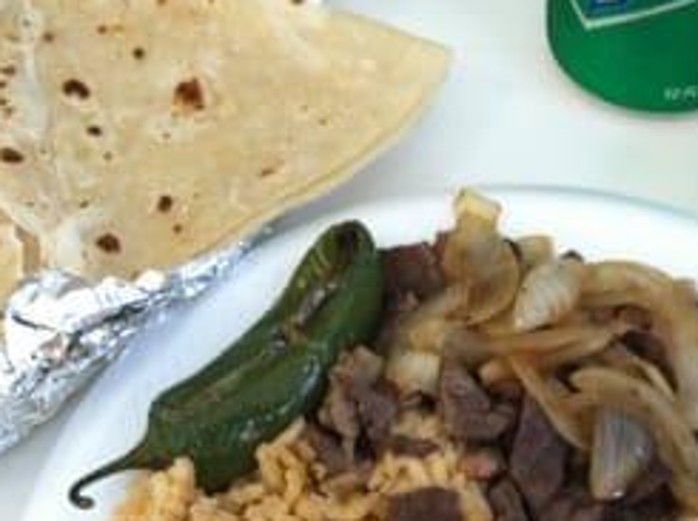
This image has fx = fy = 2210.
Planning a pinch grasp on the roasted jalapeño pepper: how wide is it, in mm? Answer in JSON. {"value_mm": 22}
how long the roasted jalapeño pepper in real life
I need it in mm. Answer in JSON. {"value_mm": 88}
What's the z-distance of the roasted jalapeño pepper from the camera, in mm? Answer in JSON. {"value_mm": 500}
